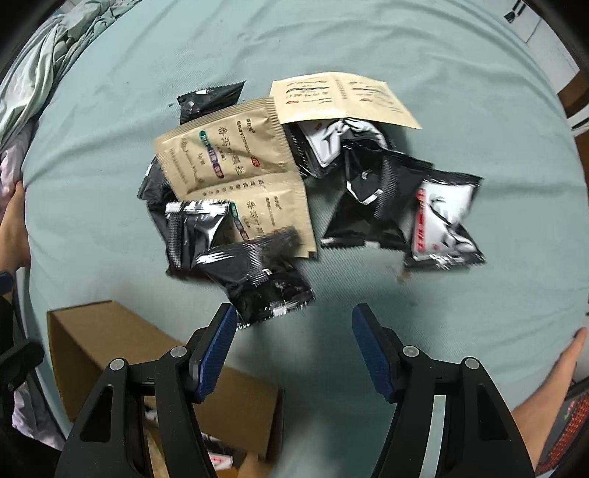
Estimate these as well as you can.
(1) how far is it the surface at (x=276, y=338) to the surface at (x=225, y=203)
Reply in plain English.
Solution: Approximately 9.0 cm.
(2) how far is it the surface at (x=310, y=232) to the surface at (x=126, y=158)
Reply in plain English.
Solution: Approximately 17.7 cm.
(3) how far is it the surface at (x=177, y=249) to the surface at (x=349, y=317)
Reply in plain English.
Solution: Approximately 11.3 cm.
